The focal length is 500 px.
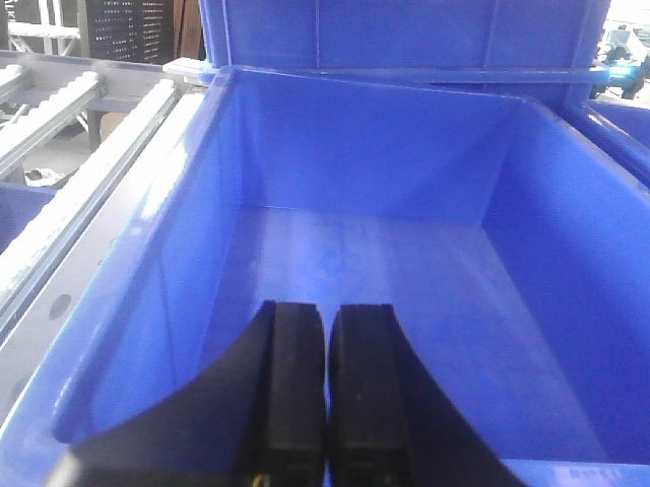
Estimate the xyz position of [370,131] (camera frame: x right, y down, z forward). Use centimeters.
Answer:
(6.6, -10.1, 56.6)

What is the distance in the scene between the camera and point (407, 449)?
6.9cm

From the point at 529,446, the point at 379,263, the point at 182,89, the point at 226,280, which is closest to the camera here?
the point at 529,446

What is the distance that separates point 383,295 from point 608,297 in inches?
7.58

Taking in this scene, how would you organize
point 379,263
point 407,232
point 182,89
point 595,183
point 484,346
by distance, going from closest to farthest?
point 595,183
point 484,346
point 379,263
point 407,232
point 182,89

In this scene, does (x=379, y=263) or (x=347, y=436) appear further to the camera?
(x=379, y=263)

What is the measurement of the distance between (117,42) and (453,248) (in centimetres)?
209.4

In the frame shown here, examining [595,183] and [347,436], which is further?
[595,183]

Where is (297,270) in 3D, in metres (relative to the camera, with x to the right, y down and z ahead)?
(-0.015, 0.051, 0.516)

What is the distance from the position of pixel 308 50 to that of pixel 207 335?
0.323 metres

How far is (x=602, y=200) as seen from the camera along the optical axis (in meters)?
0.399

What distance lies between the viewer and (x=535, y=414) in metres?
0.396

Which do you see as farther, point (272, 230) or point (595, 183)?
point (272, 230)

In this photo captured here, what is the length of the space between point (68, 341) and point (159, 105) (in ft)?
2.459

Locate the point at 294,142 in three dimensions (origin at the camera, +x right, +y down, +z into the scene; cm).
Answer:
(-2.0, -8.9, 57.1)

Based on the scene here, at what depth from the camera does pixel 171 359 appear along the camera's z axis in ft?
1.010

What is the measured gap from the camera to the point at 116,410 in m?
0.216

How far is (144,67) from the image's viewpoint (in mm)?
981

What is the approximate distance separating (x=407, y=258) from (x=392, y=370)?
47.3cm

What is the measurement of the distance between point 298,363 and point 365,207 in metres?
0.523

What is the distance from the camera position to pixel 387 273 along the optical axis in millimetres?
527

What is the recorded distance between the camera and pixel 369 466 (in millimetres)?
71

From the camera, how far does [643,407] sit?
337mm
